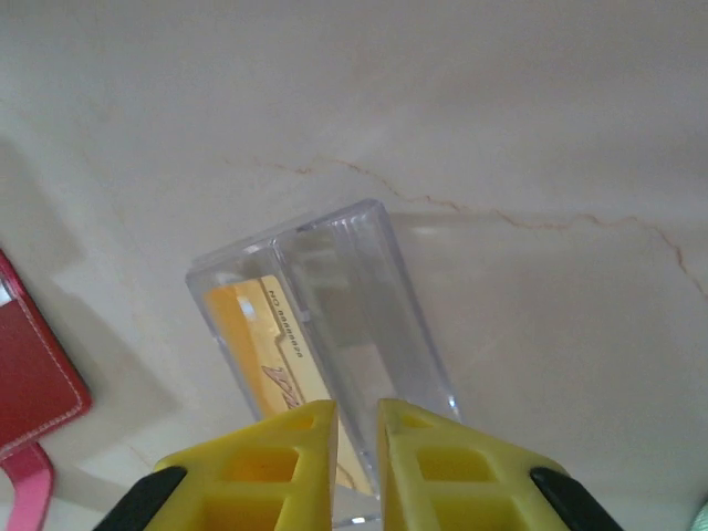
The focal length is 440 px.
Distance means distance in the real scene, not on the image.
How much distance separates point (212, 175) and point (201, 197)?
0.033 ft

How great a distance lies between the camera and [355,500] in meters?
0.20

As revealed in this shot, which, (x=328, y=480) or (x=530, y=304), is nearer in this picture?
(x=328, y=480)

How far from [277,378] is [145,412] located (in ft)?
0.25

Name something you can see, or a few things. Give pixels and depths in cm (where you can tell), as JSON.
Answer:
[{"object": "clear box", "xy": [365, 278]}, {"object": "credit cards", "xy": [257, 337], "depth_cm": 16.2}]

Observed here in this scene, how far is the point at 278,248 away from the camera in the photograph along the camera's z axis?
180 millimetres

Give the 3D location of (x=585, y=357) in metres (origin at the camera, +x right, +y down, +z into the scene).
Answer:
(0.102, 0.040, 0.189)

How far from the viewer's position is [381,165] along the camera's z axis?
174 millimetres

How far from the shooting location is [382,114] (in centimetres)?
17.1

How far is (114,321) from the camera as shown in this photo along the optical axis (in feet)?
0.62

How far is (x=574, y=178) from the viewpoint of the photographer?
0.17m

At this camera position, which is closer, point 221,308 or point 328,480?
point 328,480

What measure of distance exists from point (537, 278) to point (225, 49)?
0.16 m

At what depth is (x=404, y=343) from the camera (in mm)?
187

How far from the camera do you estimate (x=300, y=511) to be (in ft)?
0.18

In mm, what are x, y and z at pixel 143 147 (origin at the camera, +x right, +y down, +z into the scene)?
(-84, -48, 174)

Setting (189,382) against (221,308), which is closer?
(221,308)

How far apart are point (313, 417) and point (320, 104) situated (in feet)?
0.42
